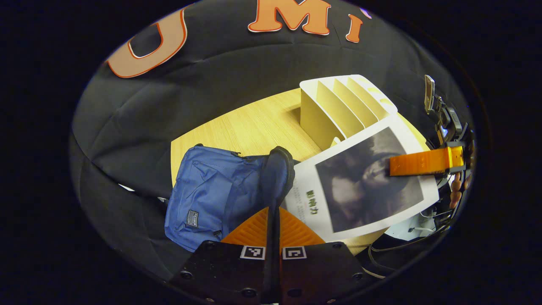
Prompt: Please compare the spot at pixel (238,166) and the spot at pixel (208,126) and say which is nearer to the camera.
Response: The spot at pixel (238,166), by the look of it.

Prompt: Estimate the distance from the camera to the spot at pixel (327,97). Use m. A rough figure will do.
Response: It's roughly 0.36 m from the lens.

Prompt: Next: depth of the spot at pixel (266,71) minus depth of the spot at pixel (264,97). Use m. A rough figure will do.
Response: I'd say -0.15 m.

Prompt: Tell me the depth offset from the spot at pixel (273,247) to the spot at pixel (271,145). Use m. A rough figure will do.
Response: Looks like 0.39 m.

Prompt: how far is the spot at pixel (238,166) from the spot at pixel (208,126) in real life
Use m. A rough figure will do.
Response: It comes to 0.35 m.

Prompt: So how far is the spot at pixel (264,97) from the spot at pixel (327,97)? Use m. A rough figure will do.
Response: Approximately 0.32 m.

